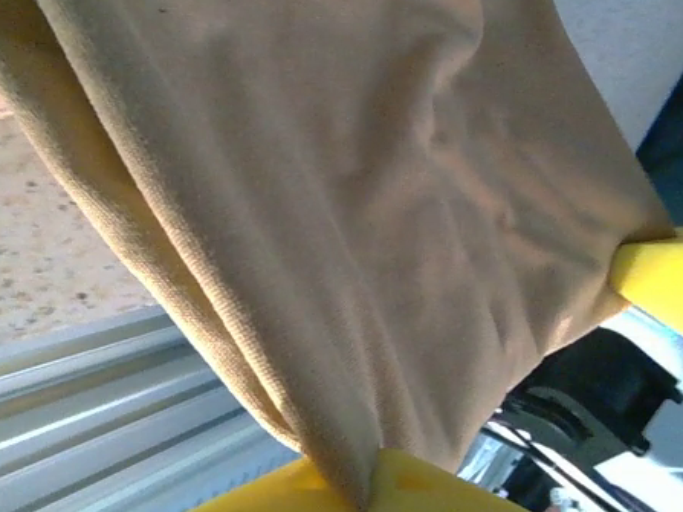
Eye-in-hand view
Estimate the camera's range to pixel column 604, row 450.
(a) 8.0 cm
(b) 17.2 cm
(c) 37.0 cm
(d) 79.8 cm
c
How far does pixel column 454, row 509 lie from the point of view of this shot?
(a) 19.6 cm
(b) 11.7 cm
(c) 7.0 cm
c
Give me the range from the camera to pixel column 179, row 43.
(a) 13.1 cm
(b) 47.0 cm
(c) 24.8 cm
a
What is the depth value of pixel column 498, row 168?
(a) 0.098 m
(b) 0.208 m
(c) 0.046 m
b
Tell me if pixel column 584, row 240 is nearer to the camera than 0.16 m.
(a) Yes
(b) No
b
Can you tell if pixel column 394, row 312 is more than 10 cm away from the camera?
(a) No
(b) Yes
b
